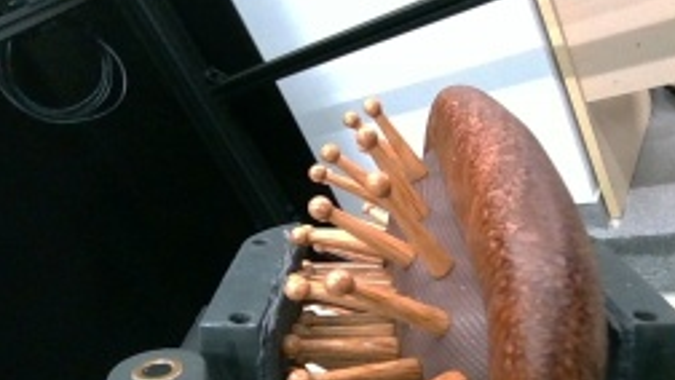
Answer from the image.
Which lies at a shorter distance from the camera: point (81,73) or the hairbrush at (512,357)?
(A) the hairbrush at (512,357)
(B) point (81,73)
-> (A) the hairbrush at (512,357)
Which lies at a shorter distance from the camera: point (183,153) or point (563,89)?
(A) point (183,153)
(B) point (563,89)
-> (B) point (563,89)
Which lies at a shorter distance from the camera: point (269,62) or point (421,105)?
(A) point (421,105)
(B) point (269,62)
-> (B) point (269,62)
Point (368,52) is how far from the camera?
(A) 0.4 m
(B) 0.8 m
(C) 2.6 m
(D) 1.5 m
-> (D) 1.5 m
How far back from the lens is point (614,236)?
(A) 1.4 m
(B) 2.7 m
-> (A) 1.4 m
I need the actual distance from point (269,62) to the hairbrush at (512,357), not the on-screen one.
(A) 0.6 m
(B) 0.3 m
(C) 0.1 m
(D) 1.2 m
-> (D) 1.2 m
